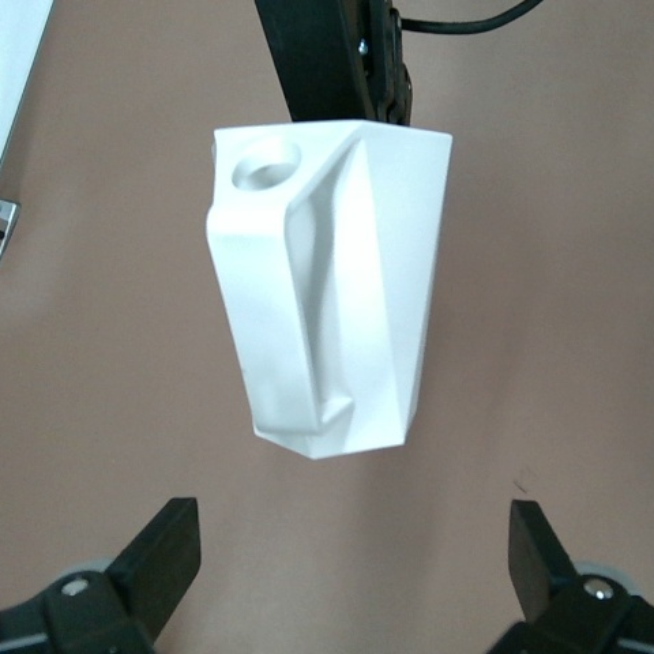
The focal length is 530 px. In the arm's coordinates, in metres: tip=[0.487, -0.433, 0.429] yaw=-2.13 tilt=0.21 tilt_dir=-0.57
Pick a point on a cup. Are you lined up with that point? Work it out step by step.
Cup: at (334, 299)
Going straight down, the gripper lands at: (379, 435)
Gap right in the image ≈ -0.003 m
Gap up in the image ≈ 0.071 m
Image right, in the arm's axes = (cos(yaw), sin(yaw)) = (cos(-2.13), sin(-2.13)) = (-0.531, -0.848)
Image up, in the arm's axes = (-sin(yaw), cos(yaw)) = (0.848, -0.531)
Move = gap right × image right + gap up × image up = -0.003 × (-0.531, -0.848) + 0.071 × (0.848, -0.531) = (0.062, -0.035) m
New position = tip + move = (0.487, -0.433) + (0.062, -0.035) = (0.549, -0.468) m
Length of the move = √(0.062² + (-0.035)²) = 0.071 m
Lined up (within 0.02 m)? 0.071 ≥ 0.02, so no
